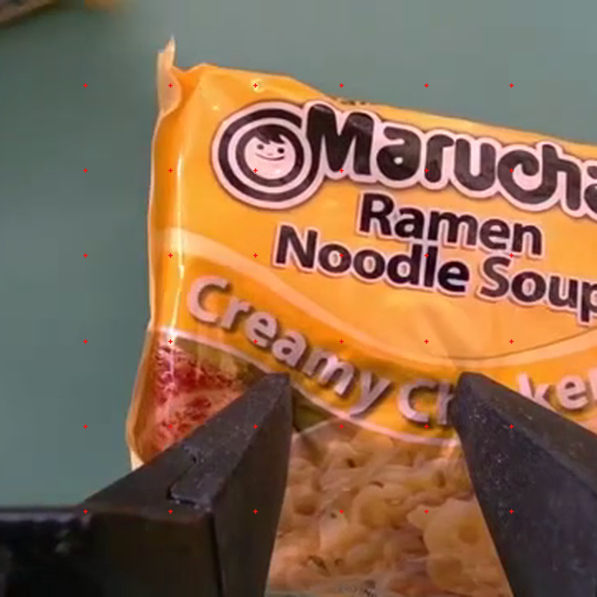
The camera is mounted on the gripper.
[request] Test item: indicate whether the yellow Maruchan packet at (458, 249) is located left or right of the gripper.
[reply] right
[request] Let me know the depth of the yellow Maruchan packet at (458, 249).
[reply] roughly 10.0 cm
